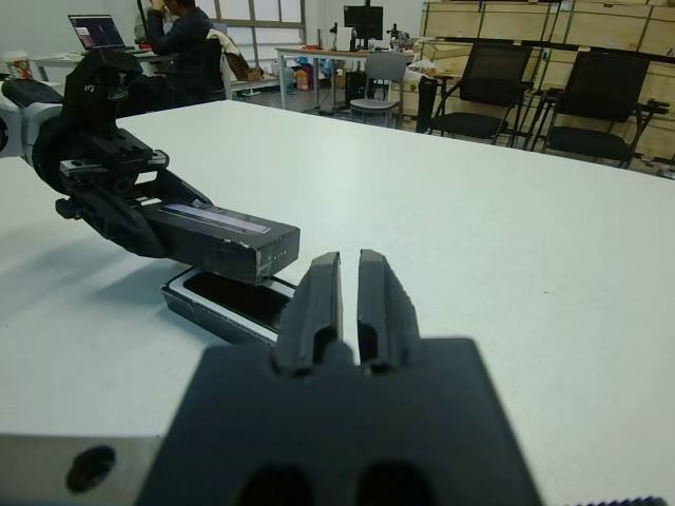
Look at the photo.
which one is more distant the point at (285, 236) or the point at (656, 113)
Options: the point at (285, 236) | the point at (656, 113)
the point at (656, 113)
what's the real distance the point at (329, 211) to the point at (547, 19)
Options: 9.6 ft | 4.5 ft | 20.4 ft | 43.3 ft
9.6 ft
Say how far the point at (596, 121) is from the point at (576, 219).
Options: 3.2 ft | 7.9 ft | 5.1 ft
7.9 ft
